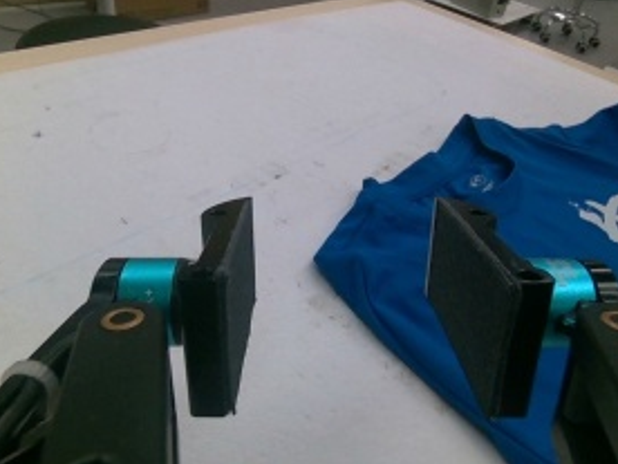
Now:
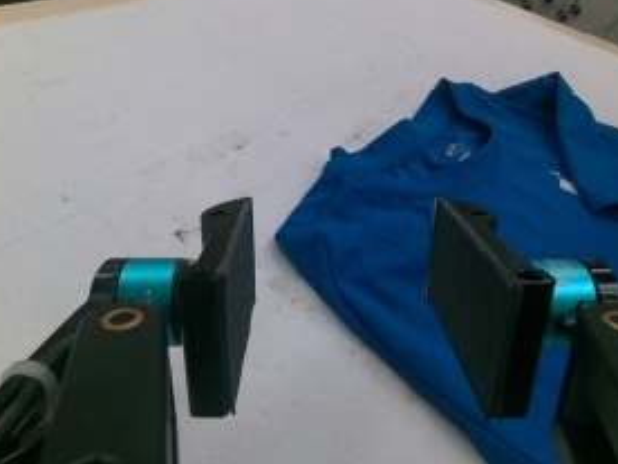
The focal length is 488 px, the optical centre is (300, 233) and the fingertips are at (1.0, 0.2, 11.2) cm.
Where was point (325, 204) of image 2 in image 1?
[358, 230]
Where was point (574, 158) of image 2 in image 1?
[593, 189]
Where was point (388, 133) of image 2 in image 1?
[415, 165]
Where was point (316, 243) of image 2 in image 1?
[353, 265]
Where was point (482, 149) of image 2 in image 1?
[504, 180]
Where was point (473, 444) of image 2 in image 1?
[498, 451]
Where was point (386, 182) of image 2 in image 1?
[414, 211]
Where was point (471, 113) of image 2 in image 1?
[493, 146]
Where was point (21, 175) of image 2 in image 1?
[84, 199]
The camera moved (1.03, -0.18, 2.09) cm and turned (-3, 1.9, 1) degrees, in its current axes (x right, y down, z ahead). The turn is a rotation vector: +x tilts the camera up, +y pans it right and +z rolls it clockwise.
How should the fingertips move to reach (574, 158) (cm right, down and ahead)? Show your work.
Same point in image 1: (593, 189)
Lens distortion: small
Without the rotation = (593, 189) rotated by (3, -1.9, -1) degrees = (572, 159)
Disparity in x = 572 - 574 = -2 px, too small to triangulate
Estimated depth ~ 31.3 cm
Right of the camera ~ 17.7 cm
Down from the camera ~ -4.9 cm
Offset = (right, down, depth) - fingertips = (17.7, -4.9, 31.3) - (1.0, 0.2, 11.2) = (16.7, -5.1, 20.1) cm
Between the fingers? no
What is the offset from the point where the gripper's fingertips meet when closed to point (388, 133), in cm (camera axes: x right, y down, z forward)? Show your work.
Same point in image 1: (415, 165)
Lens distortion: small, but the shift is too small to rely on once the turn is undone
Estimated depth ~ 29.5 cm
Right of the camera = (x - centre x) * depth / focal length = (388 - 300) * 29.5 / 488 = 5.3 cm
Down from the camera = (y - centre y) * depth / focal length = (133 - 233) * 29.5 / 488 = -6.0 cm
Offset = (right, down, depth) - fingertips = (5.3, -6.0, 29.5) - (1.0, 0.2, 11.2) = (4.3, -6.2, 18.3) cm
Between the fingers? no
